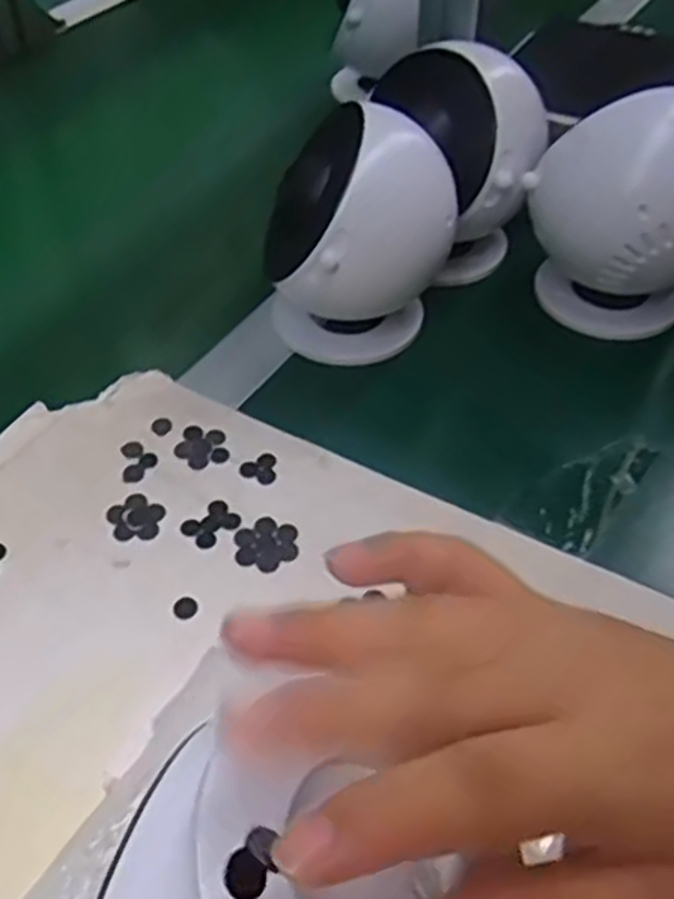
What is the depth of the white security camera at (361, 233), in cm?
47.1
